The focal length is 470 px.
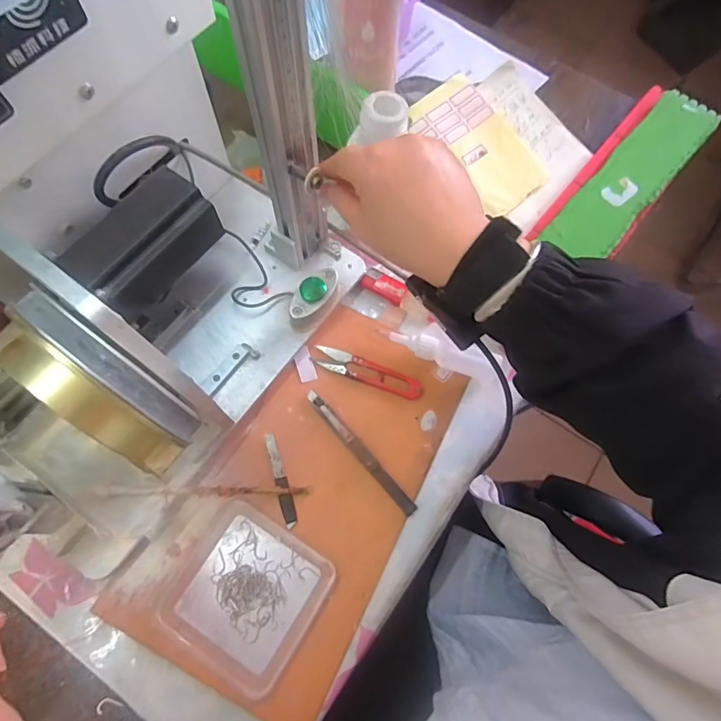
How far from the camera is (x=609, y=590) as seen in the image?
0.28m

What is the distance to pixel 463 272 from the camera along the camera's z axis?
31.4cm

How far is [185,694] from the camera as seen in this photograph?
34.8cm

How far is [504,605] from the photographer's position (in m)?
0.44

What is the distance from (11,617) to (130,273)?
0.29 metres

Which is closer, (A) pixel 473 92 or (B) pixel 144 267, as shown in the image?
(B) pixel 144 267

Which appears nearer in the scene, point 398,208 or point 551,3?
point 398,208

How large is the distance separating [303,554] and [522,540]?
185mm

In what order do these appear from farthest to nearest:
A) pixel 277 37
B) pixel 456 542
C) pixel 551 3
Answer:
pixel 551 3 → pixel 456 542 → pixel 277 37

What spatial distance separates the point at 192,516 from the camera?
39.4 centimetres

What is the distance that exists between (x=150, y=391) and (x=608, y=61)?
2.19 m

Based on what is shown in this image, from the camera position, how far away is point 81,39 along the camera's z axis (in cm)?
25.3

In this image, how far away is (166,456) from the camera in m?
0.28

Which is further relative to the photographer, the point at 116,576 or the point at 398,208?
the point at 116,576

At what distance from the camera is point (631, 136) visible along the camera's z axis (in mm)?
517

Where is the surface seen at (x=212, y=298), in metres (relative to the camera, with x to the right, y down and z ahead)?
(-0.139, -0.058, 0.442)

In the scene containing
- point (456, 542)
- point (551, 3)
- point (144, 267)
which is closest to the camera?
point (144, 267)

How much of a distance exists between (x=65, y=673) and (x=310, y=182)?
0.41 m

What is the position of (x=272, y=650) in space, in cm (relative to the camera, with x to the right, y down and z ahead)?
(-6.6, 21.8, 35.3)

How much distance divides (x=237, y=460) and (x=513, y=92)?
49.1 centimetres

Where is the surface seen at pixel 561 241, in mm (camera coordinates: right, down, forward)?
(200, -118, 464)

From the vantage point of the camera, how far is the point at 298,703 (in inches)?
13.43
